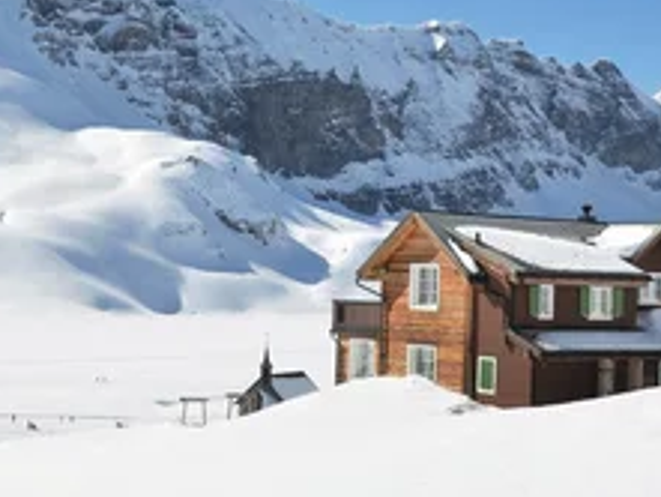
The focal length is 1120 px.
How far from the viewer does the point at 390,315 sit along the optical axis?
124 ft

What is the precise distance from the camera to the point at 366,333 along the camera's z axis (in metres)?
39.9

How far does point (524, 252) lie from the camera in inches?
1371

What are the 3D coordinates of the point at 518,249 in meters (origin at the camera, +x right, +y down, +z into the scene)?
(5.66, 0.02, 34.89)

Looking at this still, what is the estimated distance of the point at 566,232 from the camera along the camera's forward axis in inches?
1538

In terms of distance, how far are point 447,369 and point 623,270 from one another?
6.29 meters

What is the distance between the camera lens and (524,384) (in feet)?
110

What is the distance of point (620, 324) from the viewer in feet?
119

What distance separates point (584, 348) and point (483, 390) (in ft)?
10.4

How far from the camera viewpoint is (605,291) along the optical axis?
35.9m

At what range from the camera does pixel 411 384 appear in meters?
28.3

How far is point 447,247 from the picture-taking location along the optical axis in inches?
1385

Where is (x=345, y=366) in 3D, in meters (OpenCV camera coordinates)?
(0.51, 4.24, 41.10)

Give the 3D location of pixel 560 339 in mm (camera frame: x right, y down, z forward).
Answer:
(6709, 2645, 34093)
